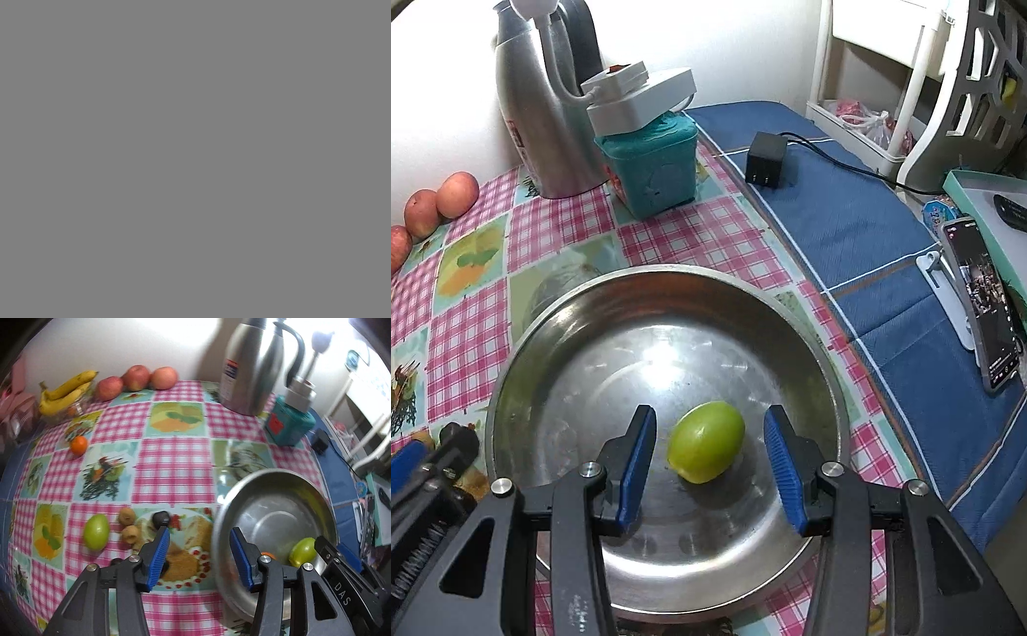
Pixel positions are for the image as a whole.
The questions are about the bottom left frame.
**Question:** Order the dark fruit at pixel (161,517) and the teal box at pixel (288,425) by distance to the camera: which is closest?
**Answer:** The dark fruit

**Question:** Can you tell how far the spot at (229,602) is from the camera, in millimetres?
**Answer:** 131mm

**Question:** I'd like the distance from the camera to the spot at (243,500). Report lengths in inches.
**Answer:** 8in

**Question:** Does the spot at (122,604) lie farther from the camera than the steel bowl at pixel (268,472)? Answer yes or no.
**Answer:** No

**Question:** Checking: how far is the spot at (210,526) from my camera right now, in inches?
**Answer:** 8in

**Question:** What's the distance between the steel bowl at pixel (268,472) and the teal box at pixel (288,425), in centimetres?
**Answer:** 12cm

